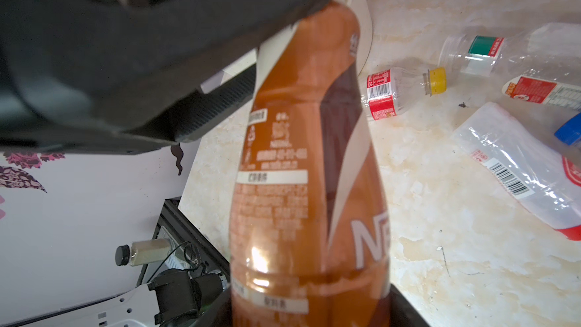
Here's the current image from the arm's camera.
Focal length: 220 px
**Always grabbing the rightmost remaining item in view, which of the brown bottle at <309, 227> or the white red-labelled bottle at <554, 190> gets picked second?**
the brown bottle

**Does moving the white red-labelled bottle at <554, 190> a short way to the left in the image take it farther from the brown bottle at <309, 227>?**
no

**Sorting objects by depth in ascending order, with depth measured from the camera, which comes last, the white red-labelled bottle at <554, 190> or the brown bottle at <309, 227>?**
the white red-labelled bottle

